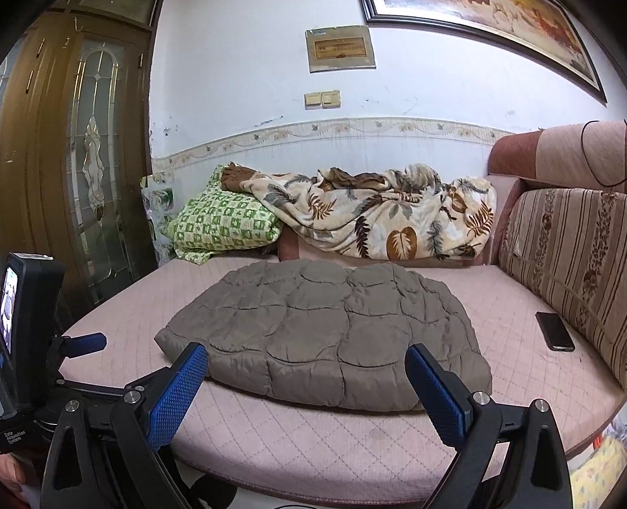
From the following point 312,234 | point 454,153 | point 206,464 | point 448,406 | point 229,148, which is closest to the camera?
point 448,406

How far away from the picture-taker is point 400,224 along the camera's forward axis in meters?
0.825

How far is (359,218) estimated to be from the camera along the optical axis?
863 mm

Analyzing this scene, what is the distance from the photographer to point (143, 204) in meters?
1.148

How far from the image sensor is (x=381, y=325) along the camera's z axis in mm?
328

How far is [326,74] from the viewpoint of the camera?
0.988m

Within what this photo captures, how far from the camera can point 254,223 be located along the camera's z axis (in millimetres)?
851

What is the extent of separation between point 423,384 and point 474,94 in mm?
1404

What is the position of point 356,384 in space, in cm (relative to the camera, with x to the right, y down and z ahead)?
(5.1, 15.0, 25.6)

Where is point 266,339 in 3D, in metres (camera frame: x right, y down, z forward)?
(-0.064, 0.116, 0.320)

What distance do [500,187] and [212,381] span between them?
1.123 metres

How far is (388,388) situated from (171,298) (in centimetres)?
66.2

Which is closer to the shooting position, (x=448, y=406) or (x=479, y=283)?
(x=448, y=406)

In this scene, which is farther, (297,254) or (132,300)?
(297,254)

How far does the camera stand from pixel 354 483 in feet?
0.609

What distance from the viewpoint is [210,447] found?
9.14 inches

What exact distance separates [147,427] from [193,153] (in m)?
1.475

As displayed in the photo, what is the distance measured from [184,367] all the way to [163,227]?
1320 millimetres

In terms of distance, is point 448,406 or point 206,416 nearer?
point 448,406

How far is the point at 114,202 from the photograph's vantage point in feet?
3.195

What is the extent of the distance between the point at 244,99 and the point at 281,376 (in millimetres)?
1310

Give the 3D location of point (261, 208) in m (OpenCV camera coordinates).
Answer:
(-0.189, -0.170, 0.876)

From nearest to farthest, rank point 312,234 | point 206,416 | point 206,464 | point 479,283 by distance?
point 206,464
point 206,416
point 479,283
point 312,234
